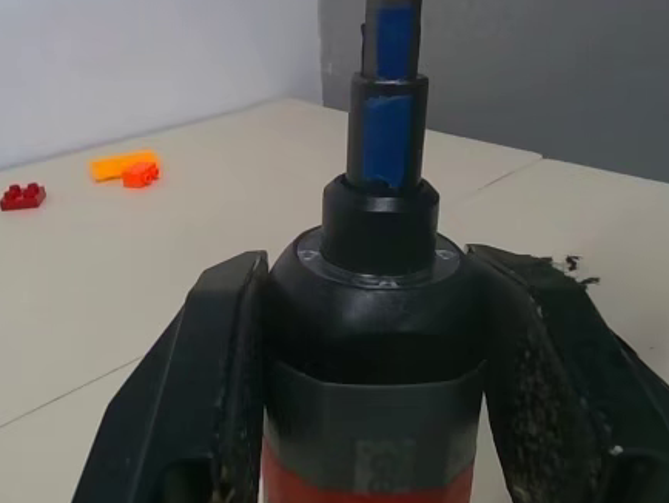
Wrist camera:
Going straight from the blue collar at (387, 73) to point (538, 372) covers 0.040 m.
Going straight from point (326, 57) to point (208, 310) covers 0.848 m.
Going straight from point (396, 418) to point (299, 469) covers 0.017 m.
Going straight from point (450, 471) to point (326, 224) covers 0.039 m.
